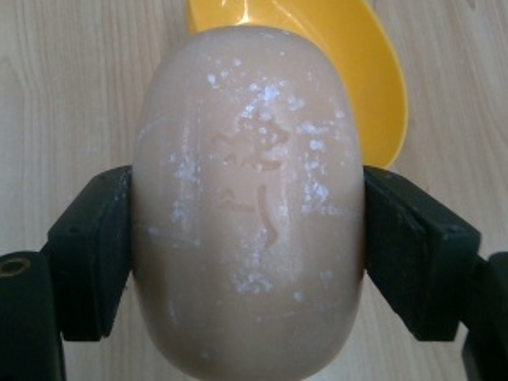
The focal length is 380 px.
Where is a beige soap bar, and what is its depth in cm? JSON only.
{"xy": [248, 188], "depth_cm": 7.2}
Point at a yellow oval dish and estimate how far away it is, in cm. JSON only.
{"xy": [305, 0], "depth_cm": 18.4}
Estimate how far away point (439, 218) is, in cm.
7.0
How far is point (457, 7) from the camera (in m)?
0.232
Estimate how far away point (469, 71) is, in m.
0.222
